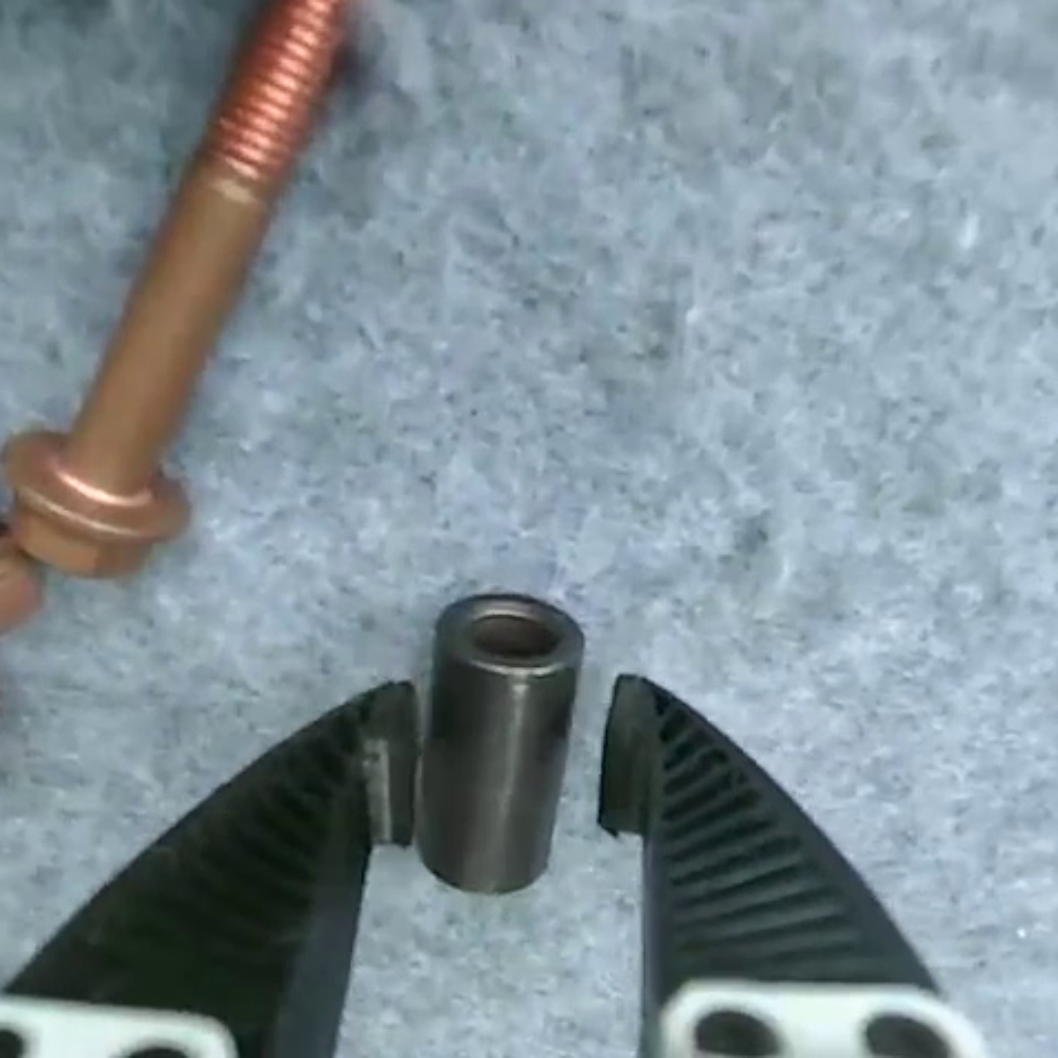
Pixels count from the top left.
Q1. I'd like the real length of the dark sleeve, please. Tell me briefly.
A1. Probably 3.4 cm.

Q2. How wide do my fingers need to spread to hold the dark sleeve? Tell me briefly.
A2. Roughly 1.8 cm.

